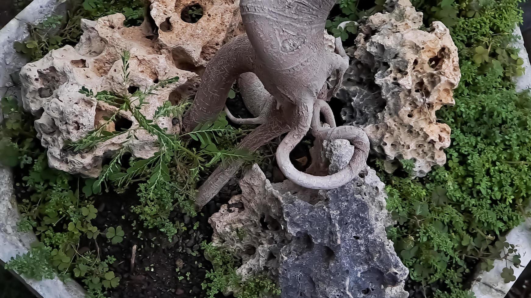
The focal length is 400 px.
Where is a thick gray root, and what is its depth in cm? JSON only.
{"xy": [220, 81], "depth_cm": 29.5}
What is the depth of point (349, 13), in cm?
40.5
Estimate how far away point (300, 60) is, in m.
0.232
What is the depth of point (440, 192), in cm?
37.1
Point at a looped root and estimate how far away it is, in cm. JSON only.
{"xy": [322, 136], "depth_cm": 29.1}
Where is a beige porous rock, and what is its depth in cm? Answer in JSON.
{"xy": [100, 75], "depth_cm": 33.6}
